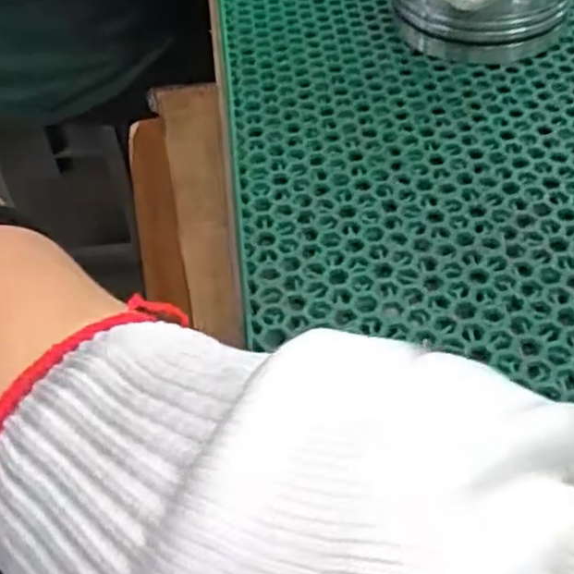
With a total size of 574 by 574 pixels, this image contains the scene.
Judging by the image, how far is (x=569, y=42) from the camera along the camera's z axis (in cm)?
43.4

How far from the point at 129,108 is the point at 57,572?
85.7 centimetres

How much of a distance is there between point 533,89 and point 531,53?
0.098 feet

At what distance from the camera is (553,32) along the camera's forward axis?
42.8 centimetres

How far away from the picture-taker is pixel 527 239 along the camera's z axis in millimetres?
337

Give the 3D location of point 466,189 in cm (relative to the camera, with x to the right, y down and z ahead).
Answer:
(9.1, -4.9, 36.4)

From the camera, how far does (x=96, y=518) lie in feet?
0.43

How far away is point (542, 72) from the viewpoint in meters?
0.42

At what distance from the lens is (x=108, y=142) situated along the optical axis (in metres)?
0.97

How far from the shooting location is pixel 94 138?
964 mm

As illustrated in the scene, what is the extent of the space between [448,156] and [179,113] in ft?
1.82

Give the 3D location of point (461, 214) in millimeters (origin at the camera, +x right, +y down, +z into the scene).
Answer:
(86, -36, 354)

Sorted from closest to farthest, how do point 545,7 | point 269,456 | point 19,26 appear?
1. point 269,456
2. point 545,7
3. point 19,26

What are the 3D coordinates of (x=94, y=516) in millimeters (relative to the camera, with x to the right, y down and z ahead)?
(-33, 40, 133)

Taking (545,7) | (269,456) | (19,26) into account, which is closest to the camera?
(269,456)

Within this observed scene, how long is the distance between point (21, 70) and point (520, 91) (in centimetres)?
64.2

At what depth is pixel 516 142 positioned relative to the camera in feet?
1.25

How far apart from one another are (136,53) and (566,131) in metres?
0.60

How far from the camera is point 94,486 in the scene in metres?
0.14

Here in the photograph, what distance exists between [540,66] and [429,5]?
0.08 meters

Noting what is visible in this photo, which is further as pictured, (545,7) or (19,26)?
(19,26)
